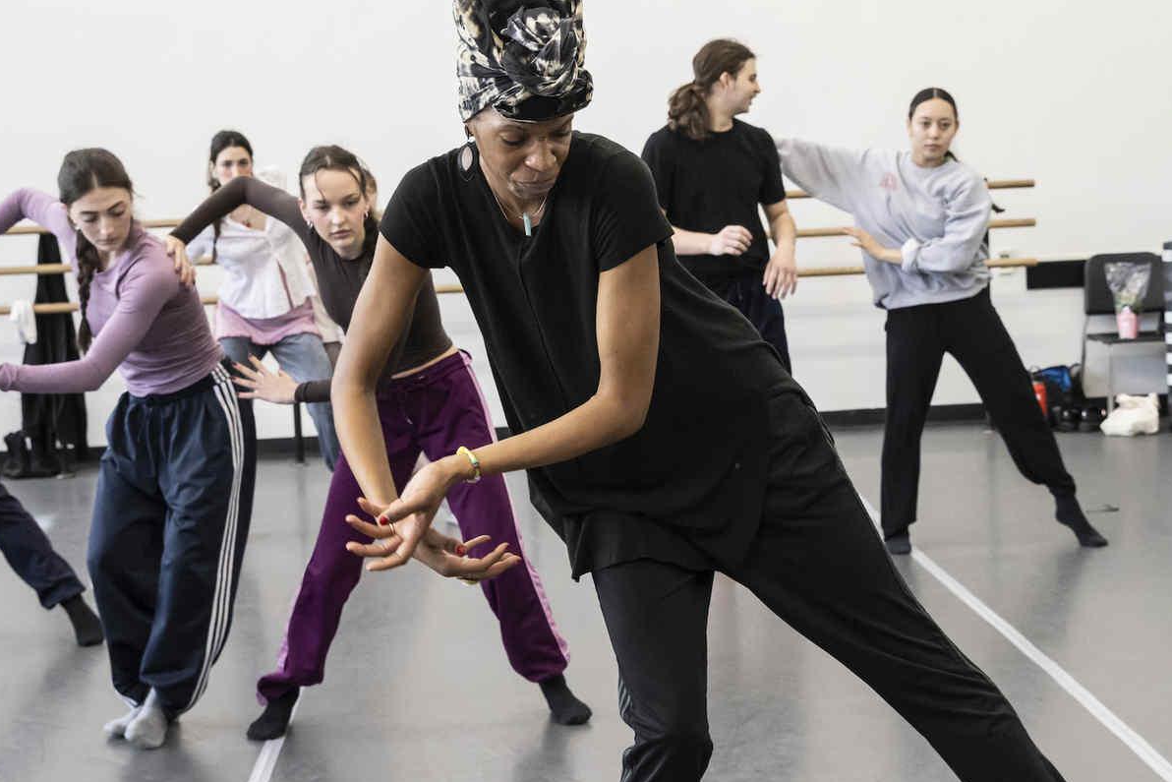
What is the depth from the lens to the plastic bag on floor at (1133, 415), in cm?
817.2
